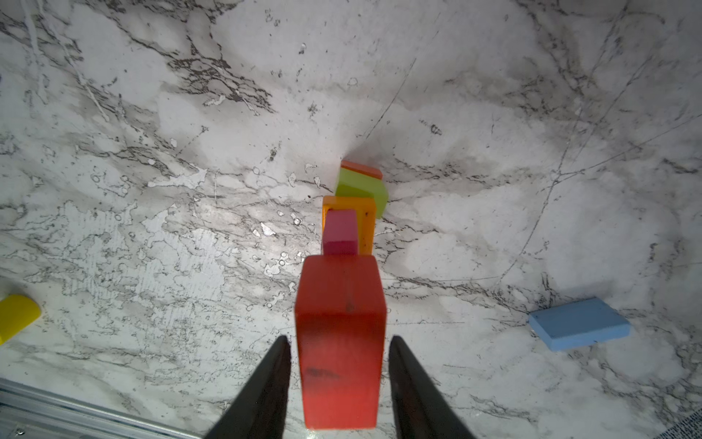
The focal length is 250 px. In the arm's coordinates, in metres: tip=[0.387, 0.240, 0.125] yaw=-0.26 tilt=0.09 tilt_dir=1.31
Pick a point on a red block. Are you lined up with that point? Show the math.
Red block: at (340, 334)
Going straight down, the gripper lands at: (338, 351)
Offset right in the image ~ 0.001 m
Offset up in the image ~ 0.018 m
Image right, in the arm's axes = (cos(yaw), sin(yaw)) = (cos(-0.26), sin(-0.26)) = (0.966, -0.257)
Image up, in the arm's axes = (-sin(yaw), cos(yaw)) = (0.257, 0.966)
Move = offset right * image right + offset up * image up = 0.001 * (0.966, -0.257) + 0.018 * (0.257, 0.966) = (0.006, 0.017) m
New position = tip + move = (0.387, 0.240) + (0.006, 0.017) = (0.393, 0.257) m
Length of the move = sqrt(0.006**2 + 0.017**2) = 0.018 m
Lined up (within 0.02 m)? 0.018 < 0.02, so yes
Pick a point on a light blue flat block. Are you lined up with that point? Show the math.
Light blue flat block: at (578, 323)
Going straight down, the gripper lands at: (338, 351)
Offset right in the image ~ 0.206 m
Offset up in the image ~ -0.079 m, after correcting for the viewing angle (in raw pixels, the point is above the landing spot)
Image right, in the arm's axes = (cos(yaw), sin(yaw)) = (cos(-0.26), sin(-0.26)) = (0.966, -0.257)
Image up, in the arm's axes = (-sin(yaw), cos(yaw)) = (0.257, 0.966)
Move = offset right * image right + offset up * image up = 0.206 * (0.966, -0.257) + (-0.079) * (0.257, 0.966) = (0.179, -0.129) m
New position = tip + move = (0.387, 0.240) + (0.179, -0.129) = (0.566, 0.111) m
Length of the move = sqrt(0.179**2 + (-0.129)**2) = 0.221 m
Lined up (within 0.02 m)? 0.221 >= 0.02, so no
